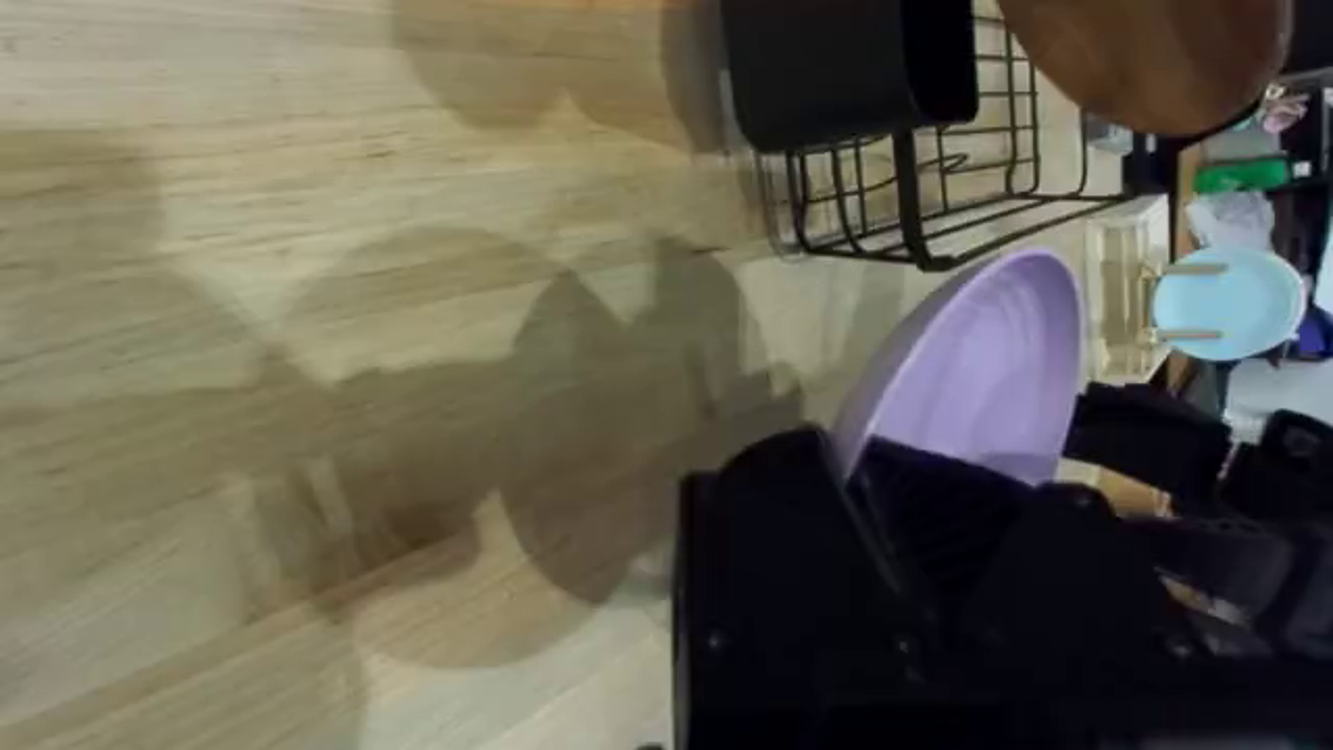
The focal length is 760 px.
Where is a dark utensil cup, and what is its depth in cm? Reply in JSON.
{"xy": [854, 69], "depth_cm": 29.7}
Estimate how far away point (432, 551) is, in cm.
29.5
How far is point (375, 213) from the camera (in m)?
0.273
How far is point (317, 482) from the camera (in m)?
0.263
